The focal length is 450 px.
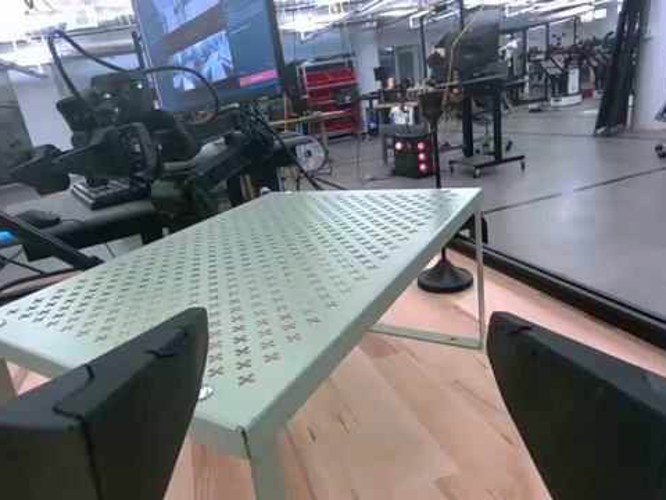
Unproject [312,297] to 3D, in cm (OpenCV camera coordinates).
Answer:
(-1.1, 2.5, 23.1)

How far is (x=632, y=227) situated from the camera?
118.15 inches

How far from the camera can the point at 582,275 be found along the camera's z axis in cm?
243.2

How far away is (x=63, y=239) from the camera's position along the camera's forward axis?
3.190 ft

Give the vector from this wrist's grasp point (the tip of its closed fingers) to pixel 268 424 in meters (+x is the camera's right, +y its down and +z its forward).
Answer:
(-0.026, 0.040, 0.041)

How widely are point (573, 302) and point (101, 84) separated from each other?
2.028 ft

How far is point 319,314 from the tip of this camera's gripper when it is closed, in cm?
10.3

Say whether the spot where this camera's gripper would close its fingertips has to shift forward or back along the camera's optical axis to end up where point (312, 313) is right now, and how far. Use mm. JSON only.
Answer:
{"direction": "forward", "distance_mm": 104}

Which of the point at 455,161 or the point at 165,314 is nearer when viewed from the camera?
the point at 165,314

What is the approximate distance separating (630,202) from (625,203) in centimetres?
5.3

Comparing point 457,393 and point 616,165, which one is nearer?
point 457,393

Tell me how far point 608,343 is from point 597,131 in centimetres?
585.5

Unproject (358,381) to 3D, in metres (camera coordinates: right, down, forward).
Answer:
(0.023, 0.119, 0.410)

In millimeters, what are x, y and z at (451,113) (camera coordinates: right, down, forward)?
(1195, -1387, 4629)

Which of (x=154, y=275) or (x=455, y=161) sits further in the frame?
(x=455, y=161)

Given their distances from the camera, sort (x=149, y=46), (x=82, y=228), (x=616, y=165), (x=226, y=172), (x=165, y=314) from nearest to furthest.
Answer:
(x=165, y=314)
(x=226, y=172)
(x=82, y=228)
(x=149, y=46)
(x=616, y=165)

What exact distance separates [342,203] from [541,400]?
0.331m

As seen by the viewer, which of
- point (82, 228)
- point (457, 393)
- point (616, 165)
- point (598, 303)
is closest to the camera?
point (457, 393)

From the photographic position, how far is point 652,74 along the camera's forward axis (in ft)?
15.569

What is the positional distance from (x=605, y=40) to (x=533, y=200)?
236.7 cm

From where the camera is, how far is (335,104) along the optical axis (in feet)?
15.192

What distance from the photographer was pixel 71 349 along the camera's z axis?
209 mm

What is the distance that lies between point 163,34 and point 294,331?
1344 millimetres

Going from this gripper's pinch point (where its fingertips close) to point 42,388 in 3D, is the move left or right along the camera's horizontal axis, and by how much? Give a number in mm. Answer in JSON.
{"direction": "left", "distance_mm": 47}

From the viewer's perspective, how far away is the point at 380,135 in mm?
4637

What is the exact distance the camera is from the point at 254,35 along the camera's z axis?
3.226 feet

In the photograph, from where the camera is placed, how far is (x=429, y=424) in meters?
0.349
